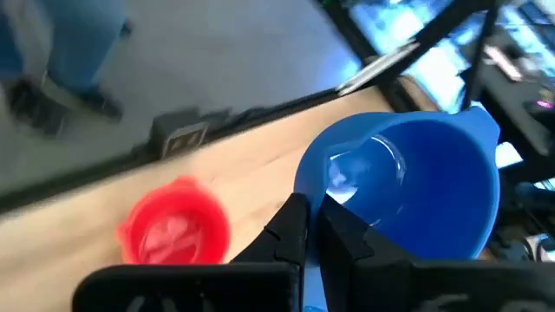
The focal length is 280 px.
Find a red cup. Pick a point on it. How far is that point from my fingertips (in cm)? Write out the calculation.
Where the fingertips would meet: at (308, 204), depth ≈ 10.9 cm
Red cup: at (173, 230), depth ≈ 26.7 cm
Forward = object depth − fingertip depth = 26.7 − 10.9 = 15.8 cm
Right of the fingertips ≈ -11.3 cm
Down from the fingertips ≈ 5.1 cm
Distance = √(forward² + right² + down²) = √(15.8² + (-11.3)² + 5.1²) = 20.1 cm
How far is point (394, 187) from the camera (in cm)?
14.6
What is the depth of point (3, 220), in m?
0.220
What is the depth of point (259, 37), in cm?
47.6
